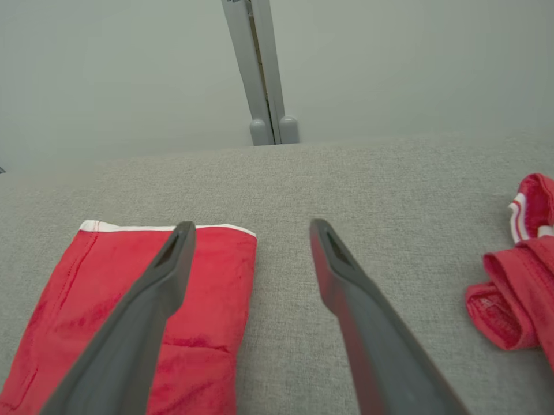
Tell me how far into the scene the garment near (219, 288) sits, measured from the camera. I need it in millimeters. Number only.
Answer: 188
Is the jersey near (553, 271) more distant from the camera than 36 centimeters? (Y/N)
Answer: N.
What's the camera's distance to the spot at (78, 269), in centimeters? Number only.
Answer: 20.4
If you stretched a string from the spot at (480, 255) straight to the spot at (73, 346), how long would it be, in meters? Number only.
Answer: 0.282
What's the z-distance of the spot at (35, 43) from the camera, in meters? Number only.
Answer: 0.553
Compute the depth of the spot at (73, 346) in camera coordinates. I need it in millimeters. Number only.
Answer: 160
